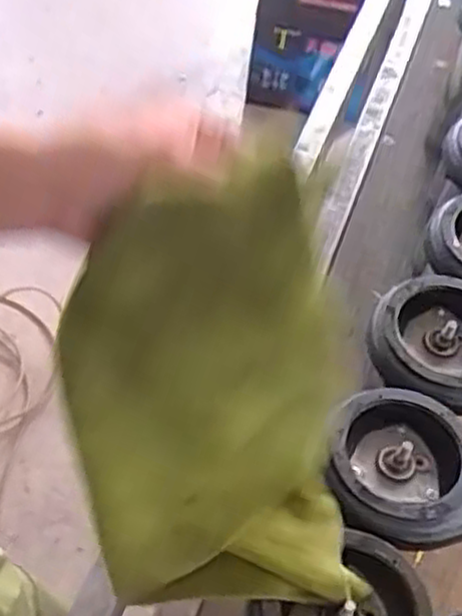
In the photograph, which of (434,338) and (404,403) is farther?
(434,338)

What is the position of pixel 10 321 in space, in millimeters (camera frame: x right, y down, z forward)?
(-537, 34, 1799)

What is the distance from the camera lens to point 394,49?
5.088ft

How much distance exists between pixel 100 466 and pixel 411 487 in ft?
0.769

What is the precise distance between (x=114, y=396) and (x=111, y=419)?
1.6cm

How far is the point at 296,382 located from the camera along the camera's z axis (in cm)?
44.4

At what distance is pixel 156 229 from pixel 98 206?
0.106 ft

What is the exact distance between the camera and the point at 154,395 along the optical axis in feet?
1.364

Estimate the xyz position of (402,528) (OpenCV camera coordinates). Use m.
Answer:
(0.117, 0.151, 0.490)

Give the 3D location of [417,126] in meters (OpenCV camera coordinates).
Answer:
(0.266, -0.255, 1.101)

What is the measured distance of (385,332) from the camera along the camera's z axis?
589 millimetres

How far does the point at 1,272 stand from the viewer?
1830 millimetres

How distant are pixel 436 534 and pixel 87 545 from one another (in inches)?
50.12

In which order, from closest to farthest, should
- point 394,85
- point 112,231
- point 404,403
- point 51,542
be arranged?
1. point 112,231
2. point 404,403
3. point 394,85
4. point 51,542

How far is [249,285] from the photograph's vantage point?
37.2 centimetres

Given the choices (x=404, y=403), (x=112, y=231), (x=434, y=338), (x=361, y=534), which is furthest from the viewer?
(x=434, y=338)

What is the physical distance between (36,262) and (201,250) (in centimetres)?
151.9

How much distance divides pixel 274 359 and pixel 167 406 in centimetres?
6.7

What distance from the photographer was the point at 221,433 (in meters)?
0.441

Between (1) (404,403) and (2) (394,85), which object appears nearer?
(1) (404,403)

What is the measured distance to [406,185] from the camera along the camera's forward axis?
3.194 feet

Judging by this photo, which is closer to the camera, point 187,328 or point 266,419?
point 187,328

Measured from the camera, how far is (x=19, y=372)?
1.693 m
